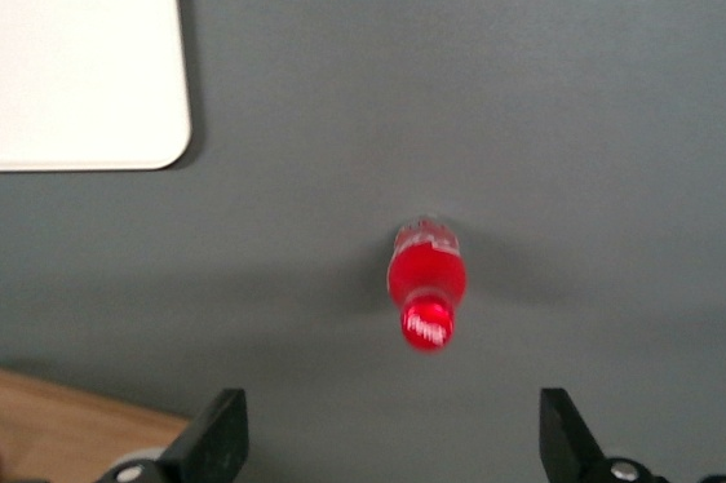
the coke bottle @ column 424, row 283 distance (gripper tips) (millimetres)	119
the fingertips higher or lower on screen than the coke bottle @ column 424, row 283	lower
